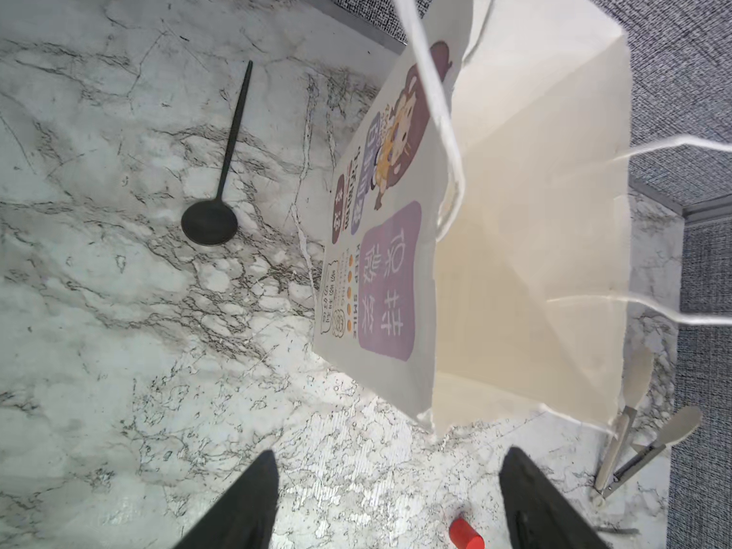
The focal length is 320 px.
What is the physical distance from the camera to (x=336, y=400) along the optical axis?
0.37 meters

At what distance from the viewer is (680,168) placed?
54.7cm

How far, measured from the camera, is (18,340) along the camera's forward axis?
0.969ft

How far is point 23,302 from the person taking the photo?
0.30m

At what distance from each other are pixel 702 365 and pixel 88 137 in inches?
38.69

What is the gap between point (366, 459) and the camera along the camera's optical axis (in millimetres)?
378

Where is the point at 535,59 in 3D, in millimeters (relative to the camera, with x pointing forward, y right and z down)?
(202, 109, -128)

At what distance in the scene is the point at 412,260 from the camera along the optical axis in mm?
145

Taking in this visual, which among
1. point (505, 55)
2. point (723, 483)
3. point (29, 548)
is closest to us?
point (505, 55)

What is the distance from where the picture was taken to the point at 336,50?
1.373ft

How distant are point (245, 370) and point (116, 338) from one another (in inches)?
4.64

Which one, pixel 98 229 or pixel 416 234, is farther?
pixel 98 229

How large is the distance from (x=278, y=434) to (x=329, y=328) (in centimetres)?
14.7

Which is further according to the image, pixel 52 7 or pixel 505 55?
pixel 52 7

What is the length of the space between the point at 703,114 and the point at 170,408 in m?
0.78

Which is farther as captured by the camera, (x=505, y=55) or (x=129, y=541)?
(x=129, y=541)

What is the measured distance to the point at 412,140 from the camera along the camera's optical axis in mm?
169

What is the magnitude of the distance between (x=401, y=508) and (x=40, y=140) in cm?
51.5

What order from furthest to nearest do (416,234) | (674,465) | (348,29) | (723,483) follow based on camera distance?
(674,465)
(723,483)
(348,29)
(416,234)

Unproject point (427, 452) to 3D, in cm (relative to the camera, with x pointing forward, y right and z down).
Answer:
(40.2, 8.1, 21.5)

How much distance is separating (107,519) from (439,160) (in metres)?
0.40

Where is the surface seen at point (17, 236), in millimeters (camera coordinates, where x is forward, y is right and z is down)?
(303, -303, -30)

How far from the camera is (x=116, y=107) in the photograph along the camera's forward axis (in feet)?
1.11
